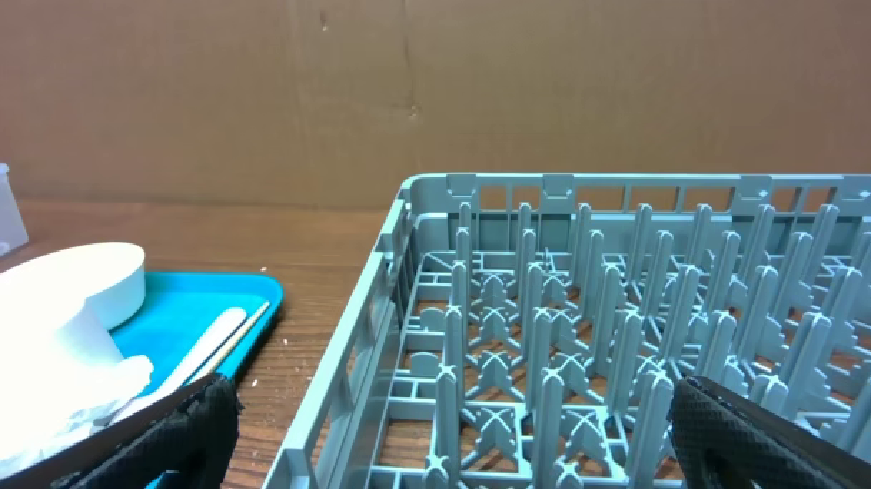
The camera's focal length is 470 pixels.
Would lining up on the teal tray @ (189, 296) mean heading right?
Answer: no
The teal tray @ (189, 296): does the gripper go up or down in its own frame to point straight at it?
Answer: down
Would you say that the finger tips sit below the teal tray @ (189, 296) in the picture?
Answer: yes
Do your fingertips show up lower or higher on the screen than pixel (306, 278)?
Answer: lower
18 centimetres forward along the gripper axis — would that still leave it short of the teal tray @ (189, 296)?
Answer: yes
